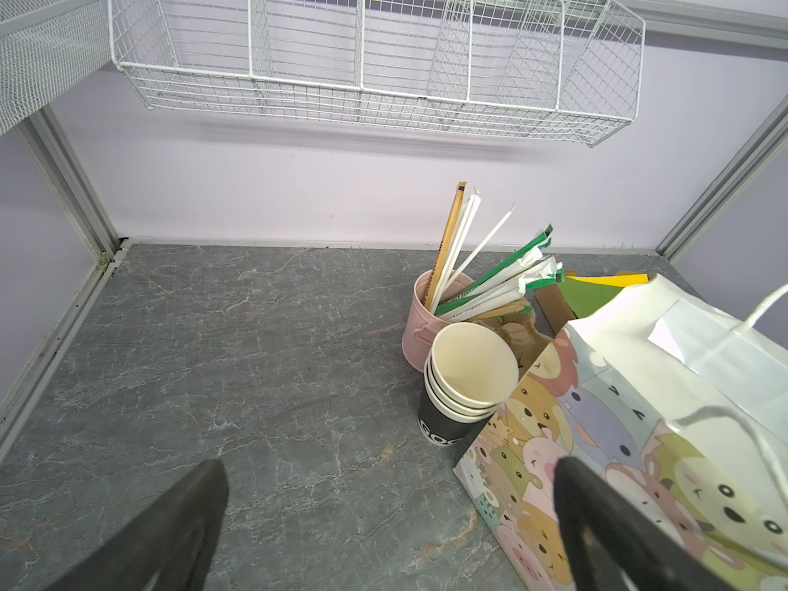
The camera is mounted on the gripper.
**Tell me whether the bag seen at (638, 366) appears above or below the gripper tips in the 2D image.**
The bag seen at (638, 366) appears above the gripper tips in the 2D image.

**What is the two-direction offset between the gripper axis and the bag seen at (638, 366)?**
Aligning the claw with the bag seen at (638, 366) in the tool frame takes 0.149 meters to the right and 0.035 meters down.

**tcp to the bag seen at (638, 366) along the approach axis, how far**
About 0.090 meters along the axis.

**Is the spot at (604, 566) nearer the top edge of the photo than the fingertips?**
No.

